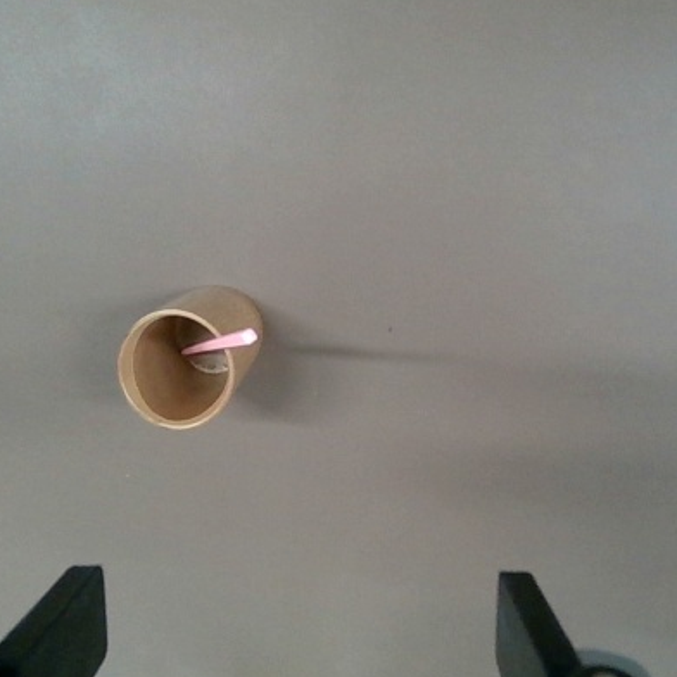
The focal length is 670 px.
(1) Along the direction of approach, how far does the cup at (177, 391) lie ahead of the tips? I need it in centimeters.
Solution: In the gripper's forward direction, the gap from the tips to the cup at (177, 391) measures 33.5 cm.
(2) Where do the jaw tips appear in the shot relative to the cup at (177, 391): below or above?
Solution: In the shot, the jaw tips are below the cup at (177, 391).
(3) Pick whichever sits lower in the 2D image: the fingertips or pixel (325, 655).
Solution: Pixel (325, 655) is lower in the 2D image.
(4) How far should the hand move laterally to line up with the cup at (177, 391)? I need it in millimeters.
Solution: Centering the tool tip on the cup at (177, 391) calls for a sideways translation of 116 mm left.
